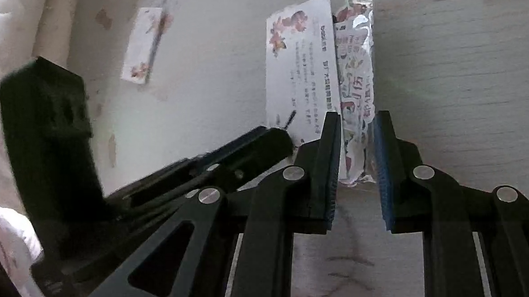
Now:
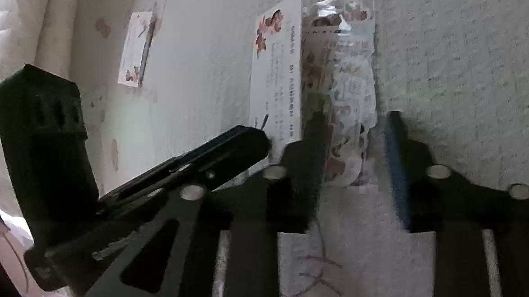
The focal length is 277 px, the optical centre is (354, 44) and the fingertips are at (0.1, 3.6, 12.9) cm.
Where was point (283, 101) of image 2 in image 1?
[316, 97]
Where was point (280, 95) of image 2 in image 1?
[311, 90]
